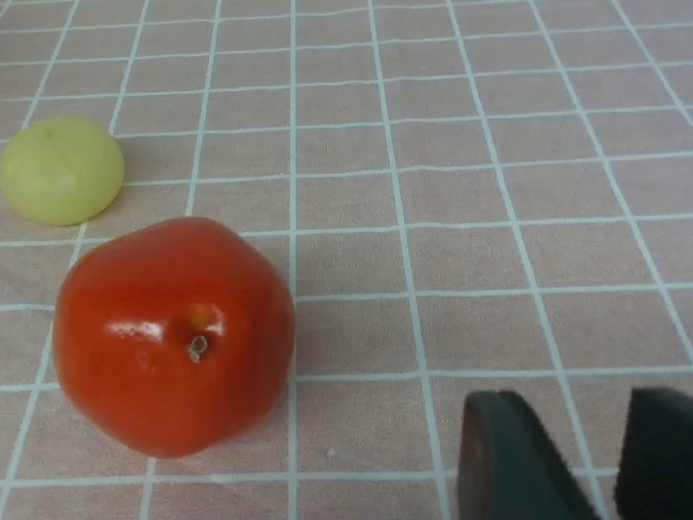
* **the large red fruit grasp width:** 7.7 centimeters
